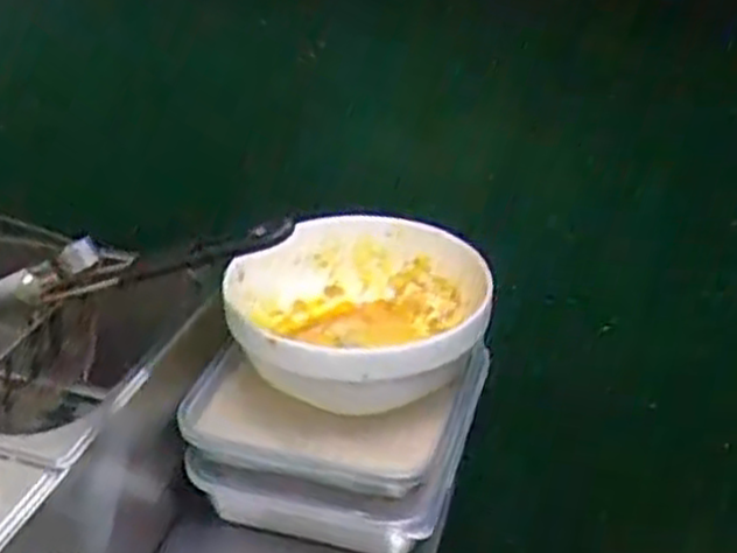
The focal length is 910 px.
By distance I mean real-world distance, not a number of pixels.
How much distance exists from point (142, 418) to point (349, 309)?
0.654 feet

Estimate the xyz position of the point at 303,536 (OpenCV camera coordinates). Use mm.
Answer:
(-50, 201, 704)

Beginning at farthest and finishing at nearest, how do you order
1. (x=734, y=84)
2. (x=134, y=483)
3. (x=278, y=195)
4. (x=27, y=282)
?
1. (x=278, y=195)
2. (x=134, y=483)
3. (x=27, y=282)
4. (x=734, y=84)

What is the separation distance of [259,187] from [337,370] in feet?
0.980

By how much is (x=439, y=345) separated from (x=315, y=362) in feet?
0.286

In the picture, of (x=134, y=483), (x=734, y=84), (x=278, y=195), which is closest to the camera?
(x=734, y=84)

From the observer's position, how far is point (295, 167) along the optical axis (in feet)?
2.762

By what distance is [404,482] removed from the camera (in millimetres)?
642

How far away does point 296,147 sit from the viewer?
819 millimetres

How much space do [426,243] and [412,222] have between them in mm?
21

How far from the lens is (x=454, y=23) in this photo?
60.0cm

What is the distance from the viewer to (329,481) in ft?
2.194

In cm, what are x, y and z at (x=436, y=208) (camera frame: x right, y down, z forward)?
(6.0, -6.0, 80.9)

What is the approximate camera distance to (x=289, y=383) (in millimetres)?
668

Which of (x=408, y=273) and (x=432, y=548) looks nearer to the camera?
(x=432, y=548)

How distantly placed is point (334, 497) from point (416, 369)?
118 millimetres

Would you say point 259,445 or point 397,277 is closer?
point 259,445

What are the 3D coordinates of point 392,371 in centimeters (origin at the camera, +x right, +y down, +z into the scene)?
(1.7, 6.6, 63.7)

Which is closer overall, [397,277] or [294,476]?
[294,476]

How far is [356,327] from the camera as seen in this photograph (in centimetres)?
78.9

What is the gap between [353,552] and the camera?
2.310ft

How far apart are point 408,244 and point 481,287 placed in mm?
99

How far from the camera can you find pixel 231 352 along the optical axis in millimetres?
681
